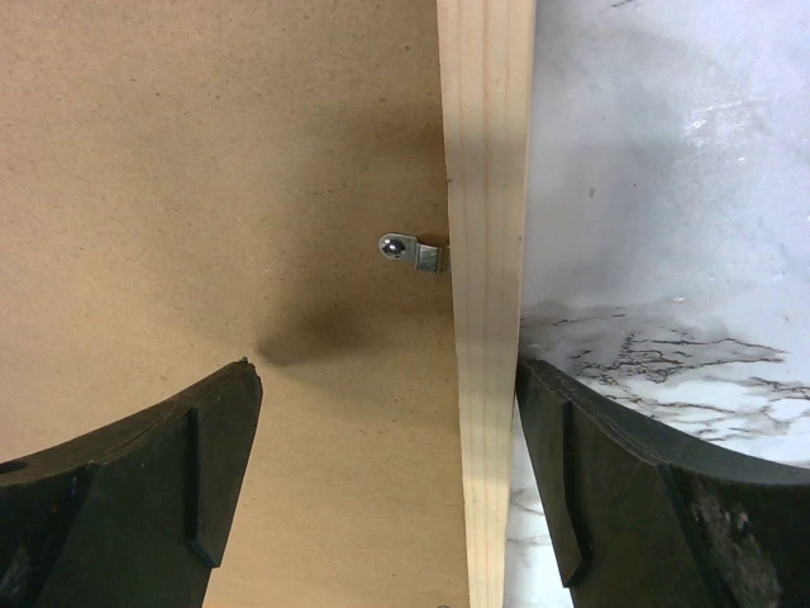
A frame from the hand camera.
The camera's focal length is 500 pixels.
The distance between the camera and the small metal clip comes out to thirteen centimetres.
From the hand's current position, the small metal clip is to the right.
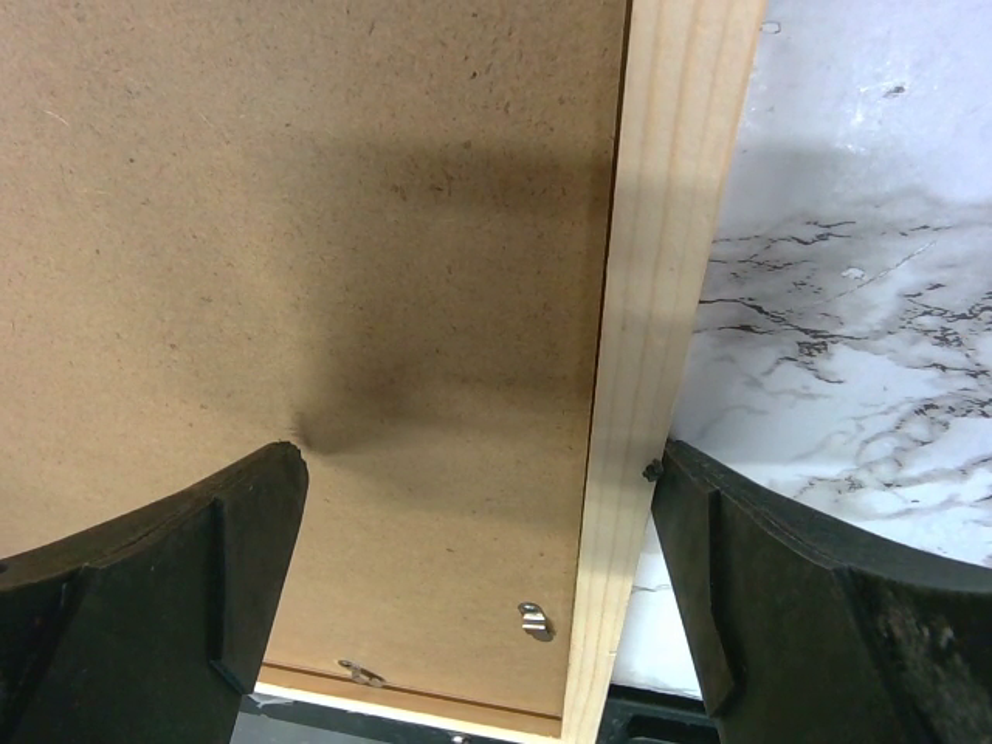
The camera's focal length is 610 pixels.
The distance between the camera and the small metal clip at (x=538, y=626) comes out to twenty centimetres.
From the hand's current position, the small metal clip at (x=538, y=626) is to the right.
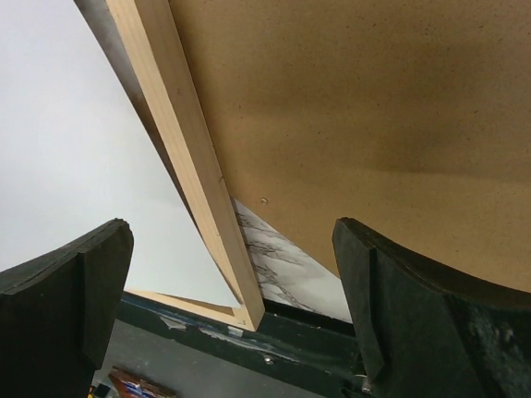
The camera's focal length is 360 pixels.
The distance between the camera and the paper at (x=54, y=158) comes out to twenty-seven centimetres.
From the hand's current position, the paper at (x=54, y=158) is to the left.
